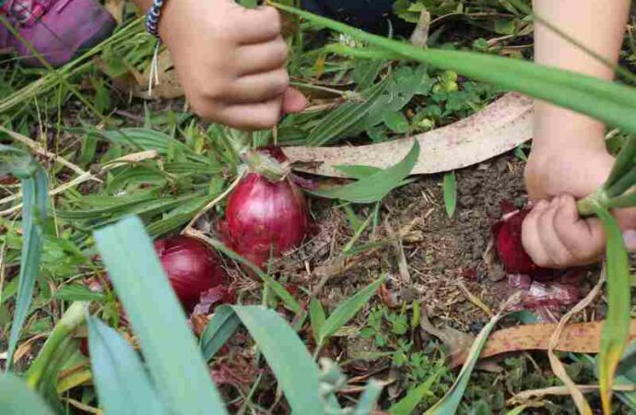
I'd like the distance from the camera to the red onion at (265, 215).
Around 78.8 cm
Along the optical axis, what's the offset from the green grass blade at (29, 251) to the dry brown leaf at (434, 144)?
Around 19.6 cm
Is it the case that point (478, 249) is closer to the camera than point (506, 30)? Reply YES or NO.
YES
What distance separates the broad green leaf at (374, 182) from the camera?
Around 82.3 cm
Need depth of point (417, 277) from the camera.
Around 80.8 cm
